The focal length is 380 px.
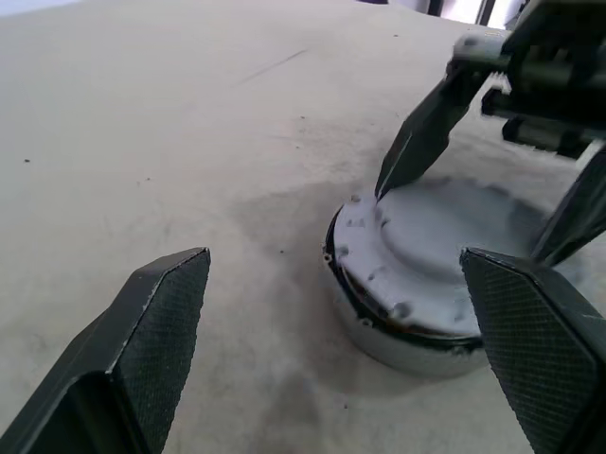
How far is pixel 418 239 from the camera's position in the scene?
14.4 cm

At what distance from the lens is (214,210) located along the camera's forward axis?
0.20m

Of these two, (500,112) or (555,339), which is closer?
(555,339)

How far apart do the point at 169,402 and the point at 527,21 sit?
178mm

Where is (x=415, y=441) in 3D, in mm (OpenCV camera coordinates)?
(38, 73, 125)

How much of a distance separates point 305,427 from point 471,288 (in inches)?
2.97

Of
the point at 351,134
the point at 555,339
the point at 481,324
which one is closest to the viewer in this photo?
the point at 555,339

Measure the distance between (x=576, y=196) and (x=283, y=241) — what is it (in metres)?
0.12

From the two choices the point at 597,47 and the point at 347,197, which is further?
the point at 347,197

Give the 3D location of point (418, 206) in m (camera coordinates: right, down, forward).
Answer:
(0.050, -0.010, 0.160)

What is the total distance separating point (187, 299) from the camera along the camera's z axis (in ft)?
0.27

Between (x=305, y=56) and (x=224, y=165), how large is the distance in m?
0.21

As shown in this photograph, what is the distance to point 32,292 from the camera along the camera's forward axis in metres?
0.16

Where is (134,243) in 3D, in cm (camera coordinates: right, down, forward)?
(-8.4, 0.7, 18.4)

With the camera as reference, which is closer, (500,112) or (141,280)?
(141,280)

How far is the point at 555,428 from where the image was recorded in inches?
2.50

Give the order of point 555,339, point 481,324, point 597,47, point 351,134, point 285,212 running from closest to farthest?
1. point 555,339
2. point 481,324
3. point 597,47
4. point 285,212
5. point 351,134

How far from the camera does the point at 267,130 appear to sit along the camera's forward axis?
0.27 meters

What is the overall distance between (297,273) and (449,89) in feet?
0.37

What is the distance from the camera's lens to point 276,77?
339 mm

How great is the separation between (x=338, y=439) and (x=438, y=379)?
45 millimetres

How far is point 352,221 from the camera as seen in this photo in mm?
160

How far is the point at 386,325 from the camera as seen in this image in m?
0.13
